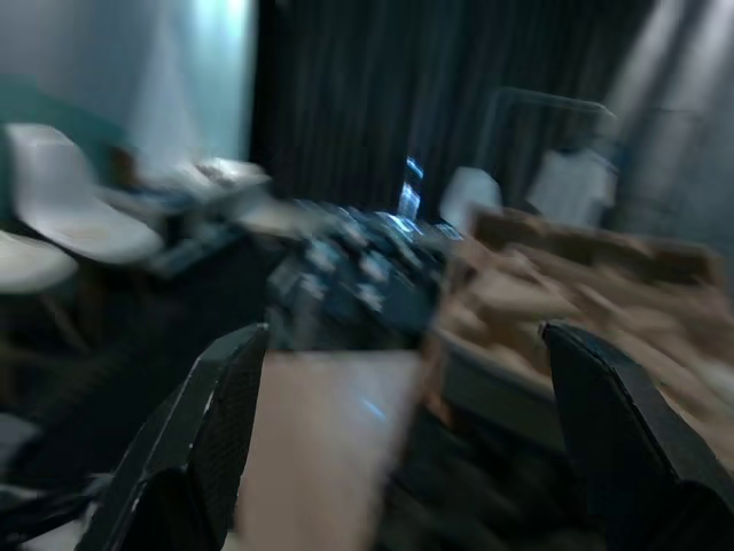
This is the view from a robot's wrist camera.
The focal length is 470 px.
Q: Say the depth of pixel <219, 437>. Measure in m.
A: About 0.078 m from the camera.
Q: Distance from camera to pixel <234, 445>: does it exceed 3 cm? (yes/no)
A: Yes
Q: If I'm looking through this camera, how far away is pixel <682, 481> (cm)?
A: I'd estimate 6.5 cm.
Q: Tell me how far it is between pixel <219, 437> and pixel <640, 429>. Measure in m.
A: Around 0.068 m.
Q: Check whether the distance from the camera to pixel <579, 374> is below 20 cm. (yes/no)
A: Yes
